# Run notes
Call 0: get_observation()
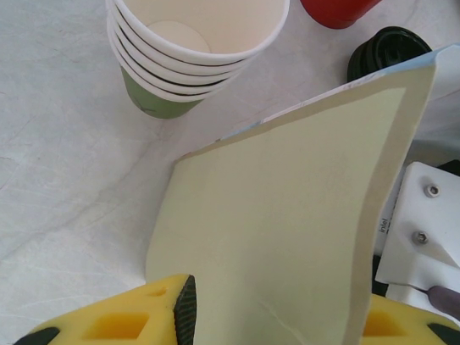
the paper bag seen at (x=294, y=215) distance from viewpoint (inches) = 3
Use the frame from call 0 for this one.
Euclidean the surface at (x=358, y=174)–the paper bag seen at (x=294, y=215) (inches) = 1
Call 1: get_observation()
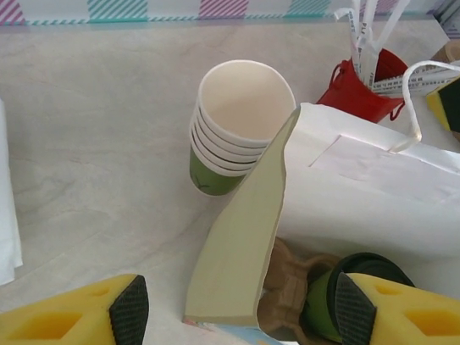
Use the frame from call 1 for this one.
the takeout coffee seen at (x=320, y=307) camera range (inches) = 12
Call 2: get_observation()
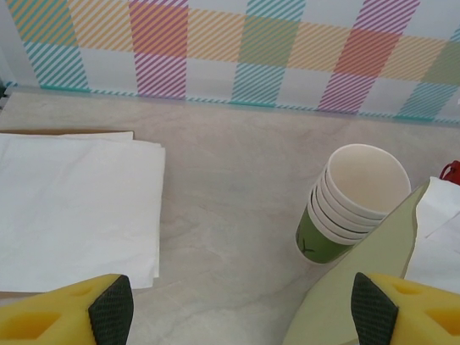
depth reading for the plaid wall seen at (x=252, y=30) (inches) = 21
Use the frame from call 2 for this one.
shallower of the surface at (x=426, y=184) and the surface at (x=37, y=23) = surface at (x=426, y=184)
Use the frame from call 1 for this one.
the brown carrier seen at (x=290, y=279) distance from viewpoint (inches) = 14
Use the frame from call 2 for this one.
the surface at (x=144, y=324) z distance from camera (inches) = 15
